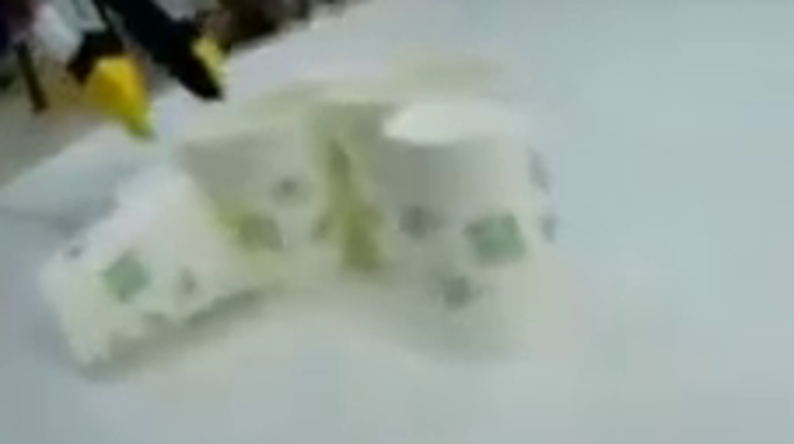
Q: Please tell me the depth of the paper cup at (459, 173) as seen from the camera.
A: About 23.4 centimeters.
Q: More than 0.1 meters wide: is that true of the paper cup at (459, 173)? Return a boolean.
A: False
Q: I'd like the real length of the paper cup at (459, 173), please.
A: About 8.7 centimeters.
